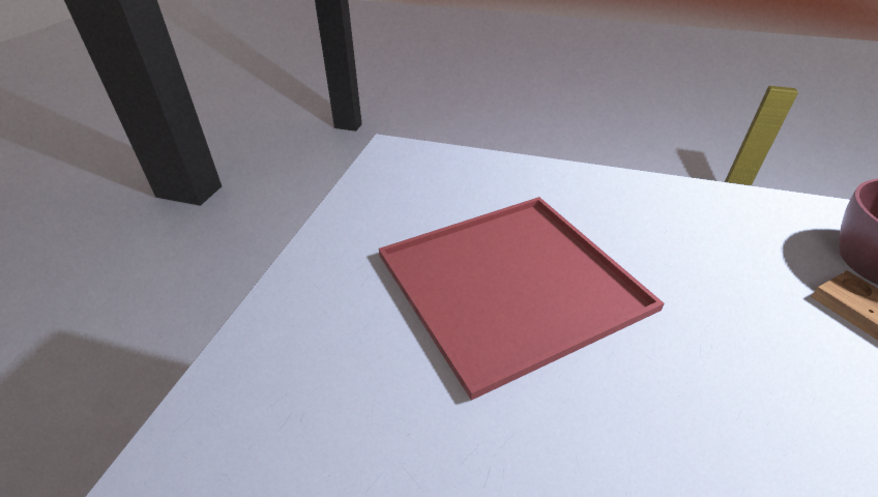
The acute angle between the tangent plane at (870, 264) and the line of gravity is 19°.
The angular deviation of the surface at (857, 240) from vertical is 13°.
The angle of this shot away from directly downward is 49°.
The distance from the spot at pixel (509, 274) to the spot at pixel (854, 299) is 406 mm.
